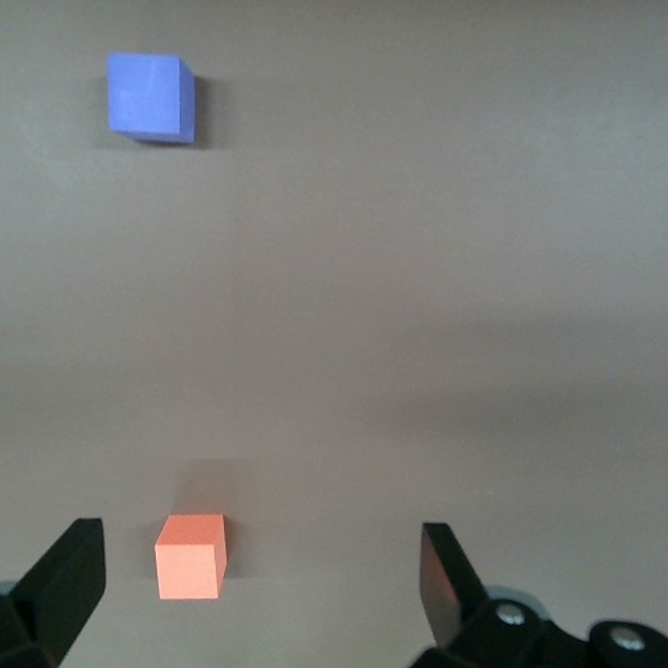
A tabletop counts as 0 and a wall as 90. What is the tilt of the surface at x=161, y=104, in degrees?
3°.
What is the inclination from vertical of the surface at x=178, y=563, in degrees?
88°.
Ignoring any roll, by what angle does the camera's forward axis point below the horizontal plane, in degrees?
77°.
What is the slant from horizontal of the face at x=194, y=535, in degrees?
90°.
